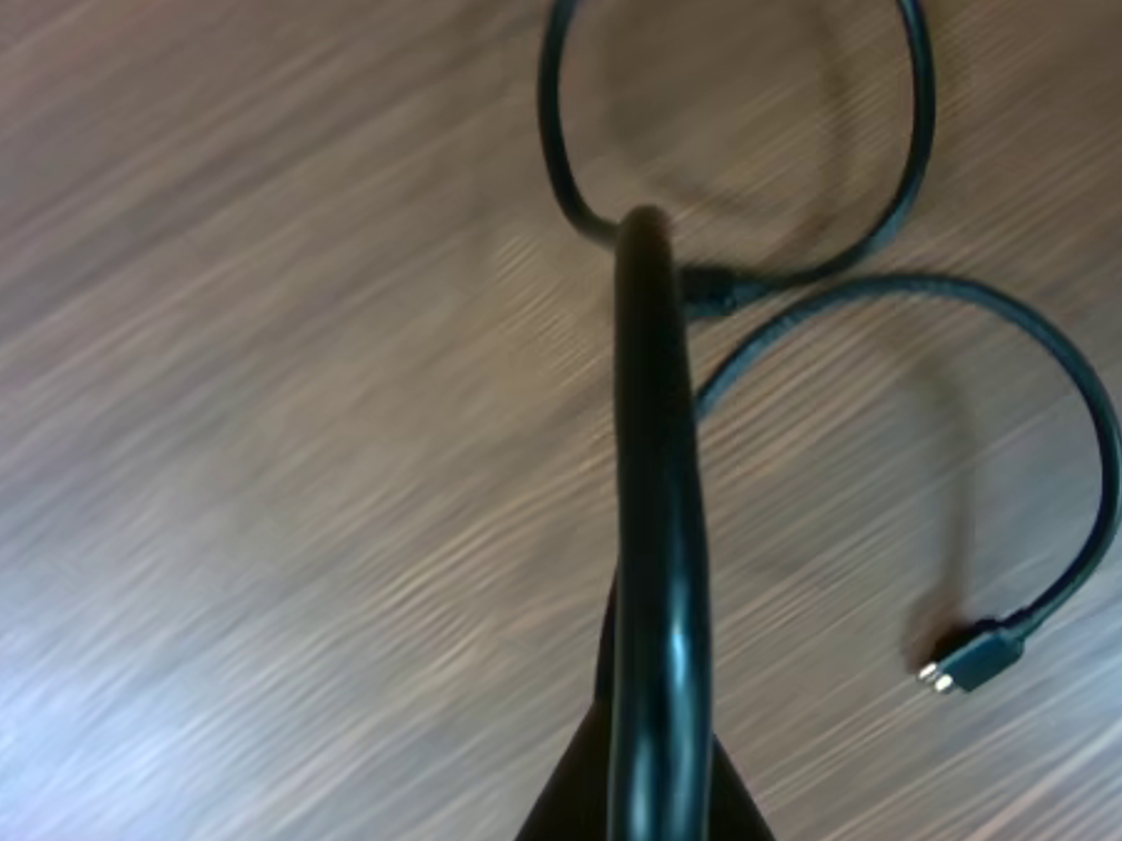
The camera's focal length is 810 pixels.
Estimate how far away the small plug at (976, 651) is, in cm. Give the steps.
Physical size ≈ 2.7 cm
Endpoints: (930, 685), (1007, 630)
Size in the image = sqrt((1007 - 930)^2 + (685 - 630)^2) = 95 px
Depth = focal length * physical size / size in the image = 810 * 2.7 / 95 = 23.0 cm
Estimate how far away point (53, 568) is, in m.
0.216
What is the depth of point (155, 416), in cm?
22.0
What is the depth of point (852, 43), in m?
0.238
